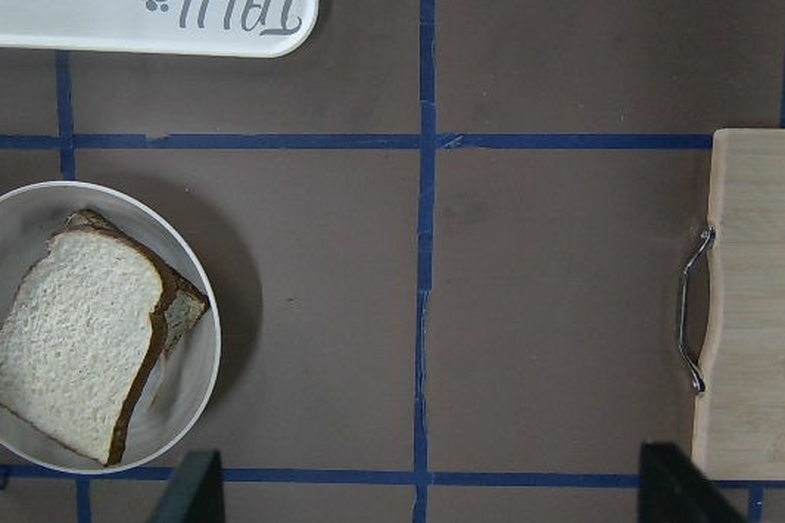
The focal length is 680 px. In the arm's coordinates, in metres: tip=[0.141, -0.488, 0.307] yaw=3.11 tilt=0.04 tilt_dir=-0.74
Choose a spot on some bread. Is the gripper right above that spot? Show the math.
Bread: at (99, 310)
Spot straight below the gripper: (410, 270)
Error right in the picture ~ -0.204 m
Error up in the picture ~ -0.019 m
Picture right, in the arm's axes = (cos(yaw), sin(yaw)) = (cos(3.11), sin(3.11)) = (-1.000, 0.032)
Picture up, in the arm's axes = (-sin(yaw), cos(yaw)) = (-0.032, -1.000)
Move = error right * picture right + error up * picture up = -0.204 * (-1.000, 0.032) + (-0.019) * (-0.032, -1.000) = (0.205, 0.012) m
Goal = tip + move = (0.141, -0.488) + (0.205, 0.012) = (0.346, -0.476) m
Length of the move = sqrt(0.205**2 + 0.012**2) = 0.205 m
Lined up (within 0.02 m)? 0.205 >= 0.02, so no
